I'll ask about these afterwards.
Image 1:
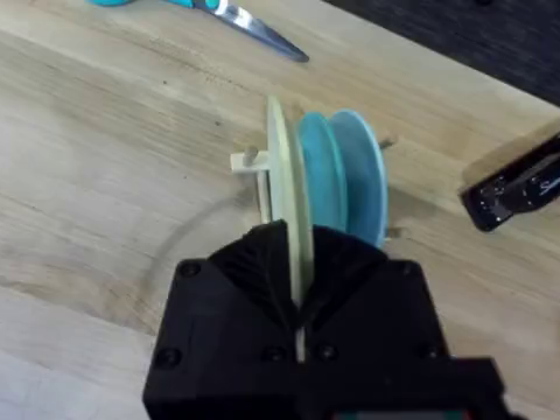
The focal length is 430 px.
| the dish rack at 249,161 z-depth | 34 cm |
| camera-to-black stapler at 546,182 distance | 32 cm |
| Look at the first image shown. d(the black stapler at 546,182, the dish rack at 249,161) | 23 cm |
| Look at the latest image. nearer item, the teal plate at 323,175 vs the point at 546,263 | The teal plate at 323,175 |
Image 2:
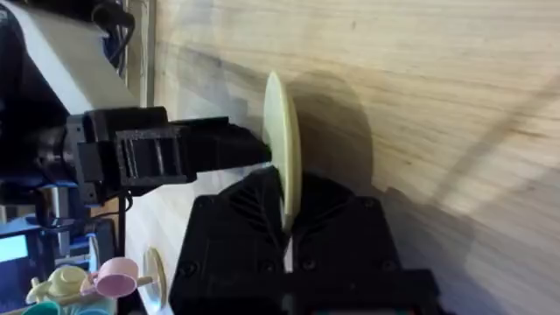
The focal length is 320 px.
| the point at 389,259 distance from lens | 12 cm |
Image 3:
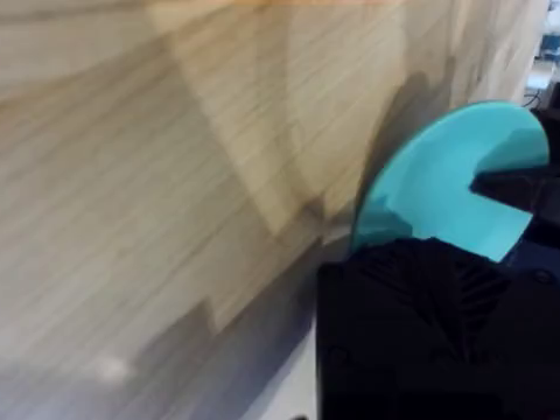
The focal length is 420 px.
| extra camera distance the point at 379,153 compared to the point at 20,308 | 10 cm |
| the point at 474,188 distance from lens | 20 cm |
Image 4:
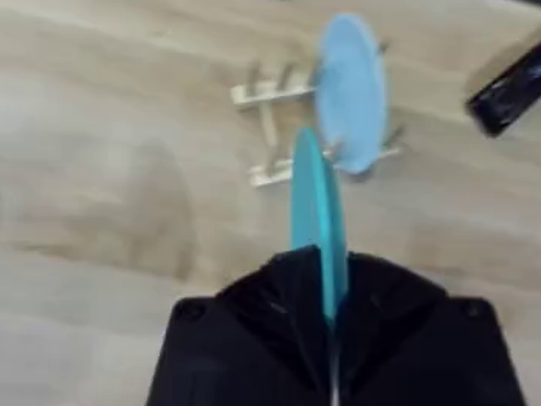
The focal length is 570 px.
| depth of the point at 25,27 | 48 cm |
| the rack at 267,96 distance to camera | 46 cm |
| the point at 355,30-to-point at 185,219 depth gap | 7 cm |
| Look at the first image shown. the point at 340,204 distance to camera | 25 cm |
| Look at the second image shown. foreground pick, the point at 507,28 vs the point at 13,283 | The point at 507,28 |
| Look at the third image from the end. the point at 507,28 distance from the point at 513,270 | 10 cm |
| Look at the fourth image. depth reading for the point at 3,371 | 42 cm |
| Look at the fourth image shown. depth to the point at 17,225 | 44 cm |
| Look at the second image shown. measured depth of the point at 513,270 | 13 cm |
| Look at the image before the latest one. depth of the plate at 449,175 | 19 cm |
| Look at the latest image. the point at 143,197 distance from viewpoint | 46 cm |
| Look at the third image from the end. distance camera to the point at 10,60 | 25 cm |
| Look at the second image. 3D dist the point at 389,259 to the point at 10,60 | 31 cm |
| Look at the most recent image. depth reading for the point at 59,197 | 45 cm |
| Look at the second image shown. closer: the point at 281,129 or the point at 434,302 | The point at 434,302 |
